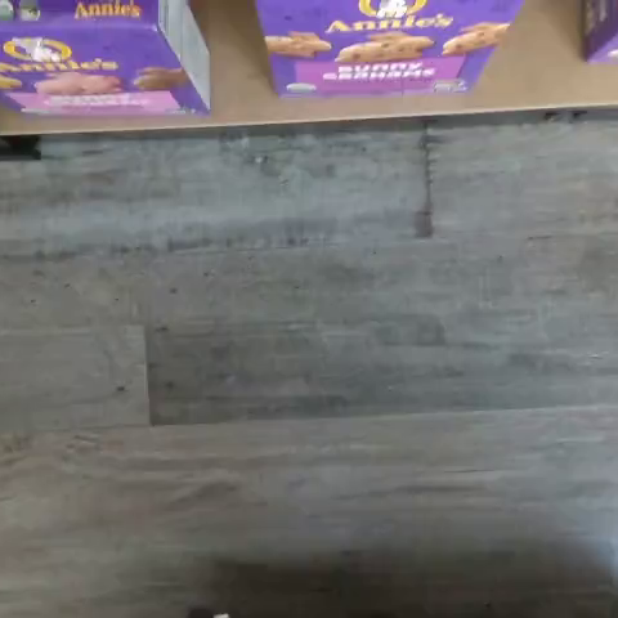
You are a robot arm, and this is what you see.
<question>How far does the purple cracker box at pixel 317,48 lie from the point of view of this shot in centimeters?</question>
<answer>45.8</answer>
